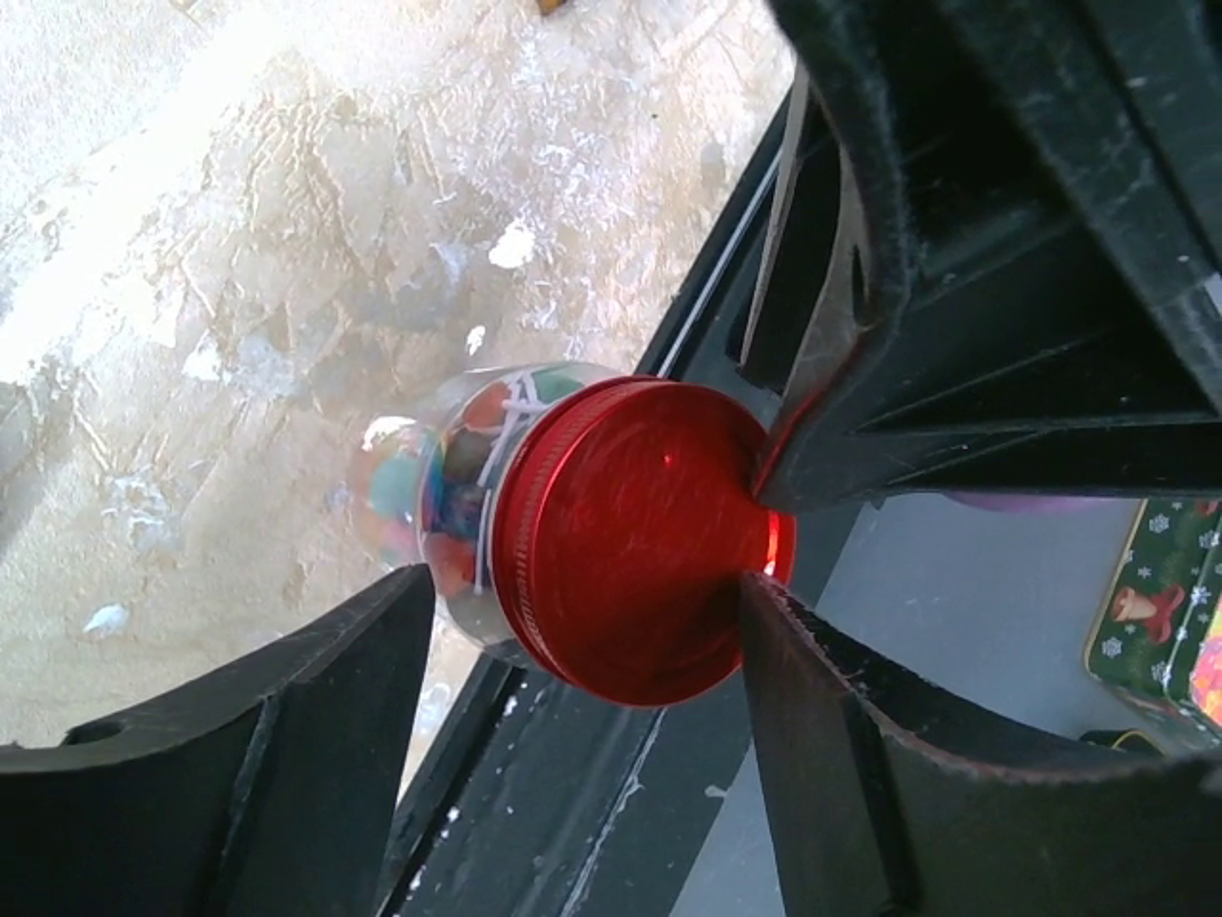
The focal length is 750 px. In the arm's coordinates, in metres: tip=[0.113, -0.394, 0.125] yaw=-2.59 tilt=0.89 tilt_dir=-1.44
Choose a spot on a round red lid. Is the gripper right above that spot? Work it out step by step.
Round red lid: pixel (631, 524)
Going straight down, the gripper lands at: (582, 587)
Error right in the picture ≈ 0.002 m
Error up in the picture ≈ 0.014 m
Picture right, in the arm's axes = (cos(yaw), sin(yaw)) = (cos(-2.59), sin(-2.59)) = (-0.852, -0.524)
Picture up, in the arm's axes = (-sin(yaw), cos(yaw)) = (0.524, -0.852)
Move = error right × picture right + error up × picture up = 0.002 × (-0.852, -0.524) + 0.014 × (0.524, -0.852) = (0.006, -0.013) m
New position = tip + move = (0.113, -0.394) + (0.006, -0.013) = (0.119, -0.407) m
Distance to move = √(0.006² + (-0.013)²) = 0.014 m
Lined up (within 0.02 m)? 0.014 < 0.02, so yes
